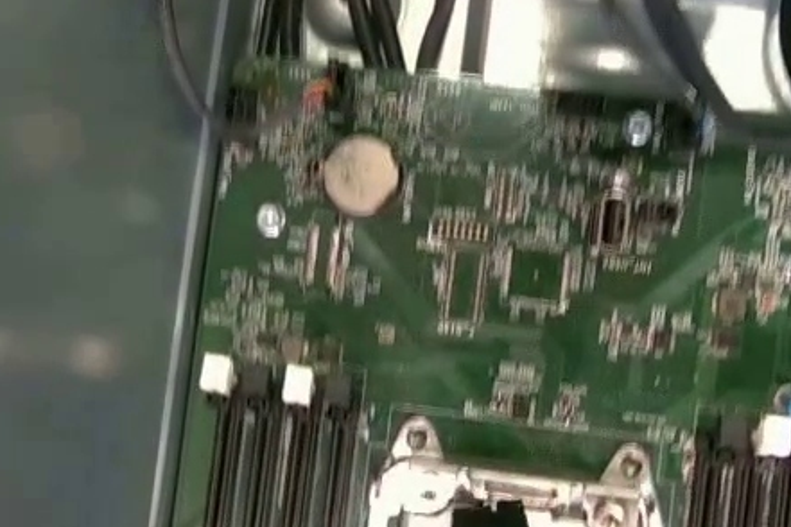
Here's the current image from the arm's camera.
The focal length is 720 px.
What would you say the width of the round silver coin battery at 363,172 is (centimetres)?

Approximately 2.1 centimetres

How far is the green circuit board at 526,280 from where the picture was taken (centimetres)?

Approximately 18.8 centimetres

